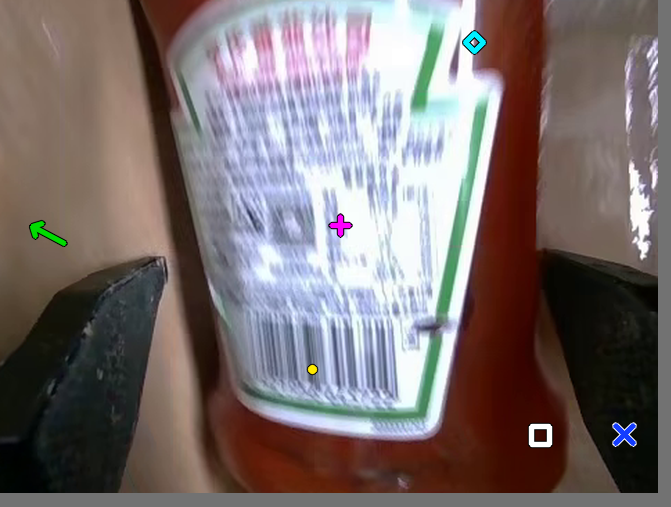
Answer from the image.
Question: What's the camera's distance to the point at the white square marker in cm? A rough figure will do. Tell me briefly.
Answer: Close to 9 centimeters.

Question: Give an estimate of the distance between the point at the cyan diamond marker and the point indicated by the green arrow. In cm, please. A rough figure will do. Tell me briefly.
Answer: Around 7 centimeters, point to point.

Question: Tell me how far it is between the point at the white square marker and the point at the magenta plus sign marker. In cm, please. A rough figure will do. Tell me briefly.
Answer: Roughly 5 centimeters in a straight line.

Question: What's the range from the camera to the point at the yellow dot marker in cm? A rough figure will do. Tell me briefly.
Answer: Looks like 8 centimeters.

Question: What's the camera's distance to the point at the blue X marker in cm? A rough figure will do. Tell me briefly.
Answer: Roughly 8 centimeters from the viewpoint.

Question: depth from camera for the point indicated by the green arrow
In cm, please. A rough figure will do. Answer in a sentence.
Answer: I'd say 9 centimeters.

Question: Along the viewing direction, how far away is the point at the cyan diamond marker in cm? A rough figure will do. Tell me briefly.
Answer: 7 centimeters.

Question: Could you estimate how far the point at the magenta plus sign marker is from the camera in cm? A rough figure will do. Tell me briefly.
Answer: 7 centimeters from the camera.

